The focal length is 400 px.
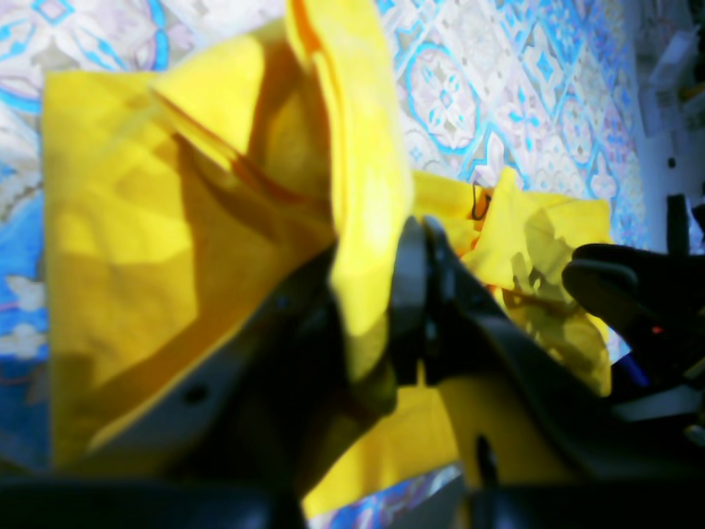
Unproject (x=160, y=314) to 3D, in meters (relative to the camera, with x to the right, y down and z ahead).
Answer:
(-0.081, 0.021, 0.178)

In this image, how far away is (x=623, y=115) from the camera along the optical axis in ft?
1.79

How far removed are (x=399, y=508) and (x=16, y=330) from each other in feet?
0.71

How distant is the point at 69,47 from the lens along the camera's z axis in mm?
174

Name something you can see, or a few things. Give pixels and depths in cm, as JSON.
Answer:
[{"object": "T-shirt", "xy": [133, 242], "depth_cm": 17.5}]

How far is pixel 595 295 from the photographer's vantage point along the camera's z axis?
26.9 centimetres

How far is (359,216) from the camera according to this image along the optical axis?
0.10 m

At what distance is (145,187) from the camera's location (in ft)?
0.59

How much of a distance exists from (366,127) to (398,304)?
0.150 feet

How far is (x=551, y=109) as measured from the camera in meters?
0.41

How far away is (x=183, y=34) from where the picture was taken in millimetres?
200

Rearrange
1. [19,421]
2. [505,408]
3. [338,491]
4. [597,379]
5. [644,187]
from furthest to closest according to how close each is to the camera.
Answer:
[644,187] > [597,379] > [338,491] > [19,421] > [505,408]

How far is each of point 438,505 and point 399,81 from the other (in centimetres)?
29.1

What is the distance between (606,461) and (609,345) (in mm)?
493

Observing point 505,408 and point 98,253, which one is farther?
point 98,253

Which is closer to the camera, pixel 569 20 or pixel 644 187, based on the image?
pixel 569 20

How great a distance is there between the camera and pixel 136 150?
7.04 inches

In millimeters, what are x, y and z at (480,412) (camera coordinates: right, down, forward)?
(26, 30, 78)
